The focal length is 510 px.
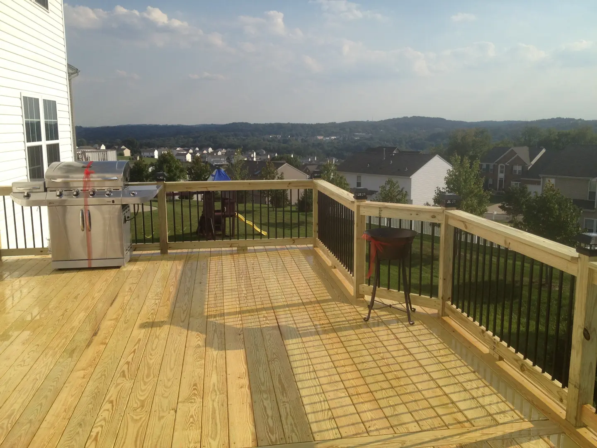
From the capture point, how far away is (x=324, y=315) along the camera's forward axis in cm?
425

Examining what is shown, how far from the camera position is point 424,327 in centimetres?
393

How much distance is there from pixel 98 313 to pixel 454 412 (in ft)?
9.81

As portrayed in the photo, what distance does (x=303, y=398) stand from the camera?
2.84 meters

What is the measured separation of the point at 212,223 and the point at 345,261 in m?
2.57

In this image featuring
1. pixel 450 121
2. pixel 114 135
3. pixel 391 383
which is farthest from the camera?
pixel 450 121

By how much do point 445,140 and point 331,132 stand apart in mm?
18494

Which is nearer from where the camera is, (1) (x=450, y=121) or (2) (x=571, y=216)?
(2) (x=571, y=216)

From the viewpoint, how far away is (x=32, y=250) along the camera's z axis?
20.7 feet

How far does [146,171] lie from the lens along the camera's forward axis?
85.1ft

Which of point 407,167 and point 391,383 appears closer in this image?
point 391,383

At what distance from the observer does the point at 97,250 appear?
570 centimetres

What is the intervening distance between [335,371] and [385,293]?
1.44 meters

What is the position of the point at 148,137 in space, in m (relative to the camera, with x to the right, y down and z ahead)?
(-8.00, -4.58, 27.19)

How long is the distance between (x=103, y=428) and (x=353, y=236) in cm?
286

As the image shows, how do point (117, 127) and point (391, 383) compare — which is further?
point (117, 127)

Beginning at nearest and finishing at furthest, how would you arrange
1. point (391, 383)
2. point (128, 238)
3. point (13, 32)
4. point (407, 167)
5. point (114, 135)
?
point (391, 383), point (128, 238), point (13, 32), point (114, 135), point (407, 167)

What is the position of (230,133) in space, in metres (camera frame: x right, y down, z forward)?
(-4.50, -5.95, 33.72)

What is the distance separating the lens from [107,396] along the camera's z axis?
2861 millimetres

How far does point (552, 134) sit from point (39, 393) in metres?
56.4

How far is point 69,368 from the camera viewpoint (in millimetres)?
3240

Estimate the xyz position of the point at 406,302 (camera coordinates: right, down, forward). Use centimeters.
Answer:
(86, 62, 404)

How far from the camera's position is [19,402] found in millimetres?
2791
